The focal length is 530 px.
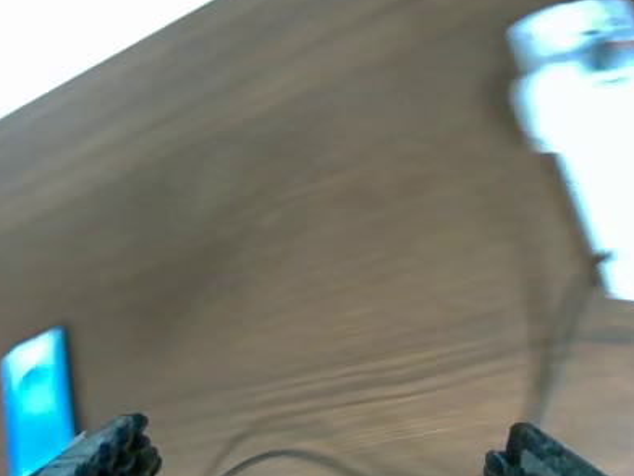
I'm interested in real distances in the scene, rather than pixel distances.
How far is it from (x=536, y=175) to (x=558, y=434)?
6.90 inches

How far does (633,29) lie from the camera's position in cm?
36.7

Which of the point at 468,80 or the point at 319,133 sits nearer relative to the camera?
the point at 468,80

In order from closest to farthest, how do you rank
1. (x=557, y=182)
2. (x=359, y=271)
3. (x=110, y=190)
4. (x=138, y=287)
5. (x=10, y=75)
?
(x=557, y=182) < (x=359, y=271) < (x=138, y=287) < (x=110, y=190) < (x=10, y=75)

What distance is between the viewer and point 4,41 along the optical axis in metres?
0.54

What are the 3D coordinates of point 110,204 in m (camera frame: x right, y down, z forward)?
(-0.206, -0.033, 0.531)

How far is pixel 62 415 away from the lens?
1.553 ft

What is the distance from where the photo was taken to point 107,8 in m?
0.53

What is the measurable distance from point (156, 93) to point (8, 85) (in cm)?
18.5

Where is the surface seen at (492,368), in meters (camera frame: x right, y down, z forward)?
(0.118, 0.088, 0.348)

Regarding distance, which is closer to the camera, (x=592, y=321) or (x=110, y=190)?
(x=592, y=321)

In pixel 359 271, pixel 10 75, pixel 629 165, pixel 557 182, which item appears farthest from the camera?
pixel 10 75

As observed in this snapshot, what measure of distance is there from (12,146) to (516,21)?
555 mm

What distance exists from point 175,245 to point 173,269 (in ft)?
0.07

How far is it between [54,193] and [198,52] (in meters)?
0.22

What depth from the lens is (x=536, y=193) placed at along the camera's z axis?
0.37 m

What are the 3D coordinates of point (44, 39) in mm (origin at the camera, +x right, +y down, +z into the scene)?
(-279, -202, 545)

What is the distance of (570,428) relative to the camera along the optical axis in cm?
32.0

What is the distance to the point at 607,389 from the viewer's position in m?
0.32

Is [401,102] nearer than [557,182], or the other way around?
[557,182]

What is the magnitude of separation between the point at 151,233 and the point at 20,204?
19.5 cm

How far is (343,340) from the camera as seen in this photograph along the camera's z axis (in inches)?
15.57

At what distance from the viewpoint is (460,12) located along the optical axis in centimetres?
43.1
